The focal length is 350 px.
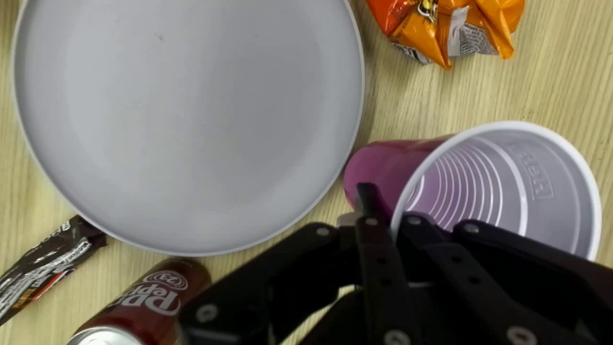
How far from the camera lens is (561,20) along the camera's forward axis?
0.866 ft

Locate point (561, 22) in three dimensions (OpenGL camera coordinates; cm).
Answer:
(19.0, 11.0, -26.4)

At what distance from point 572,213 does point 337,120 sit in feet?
0.527

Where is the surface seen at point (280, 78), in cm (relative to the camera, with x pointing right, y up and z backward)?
(-2.3, 7.0, -27.0)

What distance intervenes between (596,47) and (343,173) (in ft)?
0.701

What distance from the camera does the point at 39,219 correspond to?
0.961 feet

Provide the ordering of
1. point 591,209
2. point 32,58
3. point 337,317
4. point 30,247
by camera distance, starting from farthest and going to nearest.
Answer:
point 30,247 → point 32,58 → point 591,209 → point 337,317

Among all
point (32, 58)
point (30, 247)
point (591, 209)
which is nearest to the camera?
point (591, 209)

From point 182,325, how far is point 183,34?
0.245 metres

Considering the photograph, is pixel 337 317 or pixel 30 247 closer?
pixel 337 317

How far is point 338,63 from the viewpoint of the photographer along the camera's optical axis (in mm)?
264

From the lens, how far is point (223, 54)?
0.270 meters

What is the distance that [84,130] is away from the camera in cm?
27.9

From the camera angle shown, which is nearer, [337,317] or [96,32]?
[337,317]

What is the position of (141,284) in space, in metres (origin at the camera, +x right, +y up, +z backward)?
(-0.115, -0.079, -0.239)

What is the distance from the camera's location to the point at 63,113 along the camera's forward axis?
27.7 centimetres

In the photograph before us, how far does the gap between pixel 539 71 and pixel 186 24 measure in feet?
0.898

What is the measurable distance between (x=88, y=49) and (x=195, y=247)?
0.176 m

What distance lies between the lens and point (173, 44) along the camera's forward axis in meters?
0.271

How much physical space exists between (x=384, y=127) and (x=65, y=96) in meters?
0.254

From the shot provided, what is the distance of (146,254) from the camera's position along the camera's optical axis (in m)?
0.293

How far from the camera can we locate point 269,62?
0.884 ft
